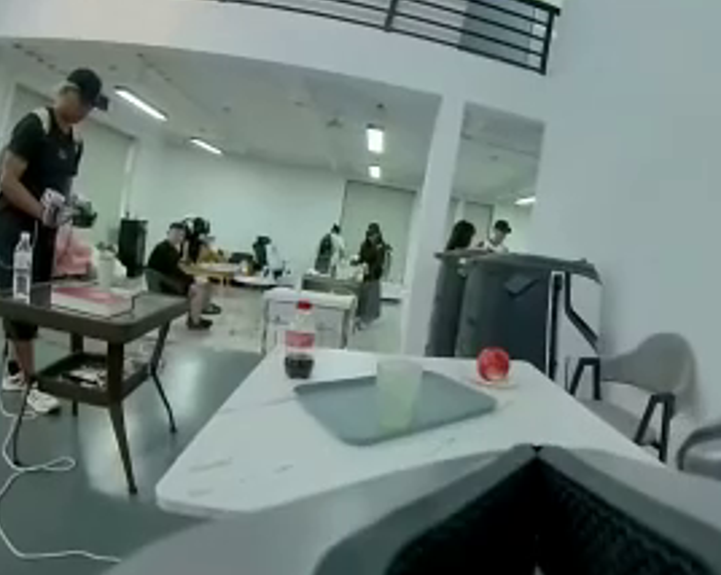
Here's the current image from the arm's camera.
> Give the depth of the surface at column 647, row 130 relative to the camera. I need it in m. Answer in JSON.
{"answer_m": 1.67}
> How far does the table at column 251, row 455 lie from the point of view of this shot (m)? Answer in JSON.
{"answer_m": 0.58}
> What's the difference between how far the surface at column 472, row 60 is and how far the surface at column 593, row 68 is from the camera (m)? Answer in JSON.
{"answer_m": 0.87}
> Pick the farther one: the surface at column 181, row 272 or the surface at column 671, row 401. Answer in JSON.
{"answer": "surface at column 181, row 272"}
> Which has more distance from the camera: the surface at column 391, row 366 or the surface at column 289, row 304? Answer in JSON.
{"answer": "surface at column 289, row 304"}
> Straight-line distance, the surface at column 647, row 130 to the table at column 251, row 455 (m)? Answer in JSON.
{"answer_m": 2.22}
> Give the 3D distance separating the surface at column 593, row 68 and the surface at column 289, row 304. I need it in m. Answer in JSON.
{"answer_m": 3.03}
